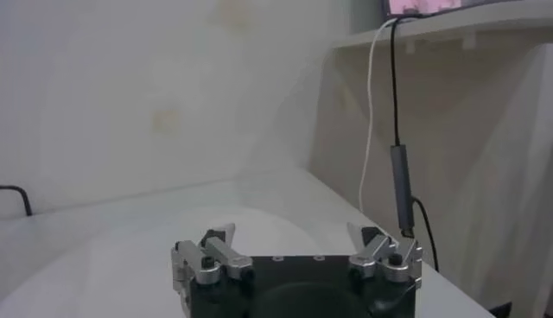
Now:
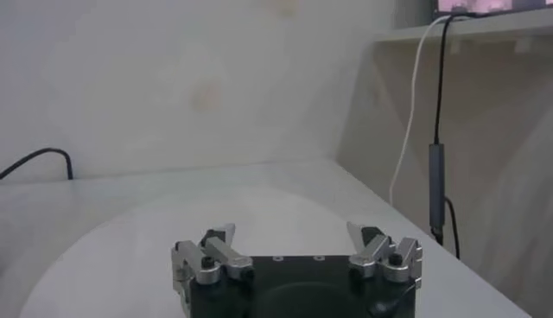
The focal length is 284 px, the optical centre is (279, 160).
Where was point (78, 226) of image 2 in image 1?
[28, 267]
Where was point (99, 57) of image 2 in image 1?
[49, 86]
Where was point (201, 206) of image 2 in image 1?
[164, 232]
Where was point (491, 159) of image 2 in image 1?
[462, 153]
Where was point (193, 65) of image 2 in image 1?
[150, 86]
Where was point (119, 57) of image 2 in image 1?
[71, 84]
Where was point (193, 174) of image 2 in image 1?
[160, 197]
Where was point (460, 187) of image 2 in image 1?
[437, 184]
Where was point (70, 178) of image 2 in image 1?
[28, 214]
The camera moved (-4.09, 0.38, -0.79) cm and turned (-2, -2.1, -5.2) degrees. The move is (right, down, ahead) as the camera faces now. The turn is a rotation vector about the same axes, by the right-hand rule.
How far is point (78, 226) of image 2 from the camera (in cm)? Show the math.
Same point in image 1: (28, 267)
Lens distortion: small
Corrected for the turn = (28, 267) rotated by (2, 2.1, 5.2) degrees = (41, 231)
Disparity in x = 41 - 78 = -37 px
Pixels from centre = 41 - 279 = -238 px
Depth = (focal length * move right - pixels from centre * move ahead) / disparity = (284 * (-4.09) - (-238) * (-0.79)) / (-37) = (-1161.56 - 188.02) / (-37) = -1349.58 / (-37) = 36.5 cm
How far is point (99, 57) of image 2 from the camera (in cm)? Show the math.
Same point in image 1: (49, 86)
Lens distortion: small
Corrected for the turn = (49, 86) rotated by (2, 2.1, 5.2) degrees = (71, 58)
Disparity in x = 71 - 99 = -28 px
Pixels from centre = 71 - 279 = -208 px
Depth = (focal length * move right - pixels from centre * move ahead) / disparity = (284 * (-4.09) - (-208) * (-0.79)) / (-28) = (-1161.56 - 164.32) / (-28) = -1325.88 / (-28) = 47.4 cm
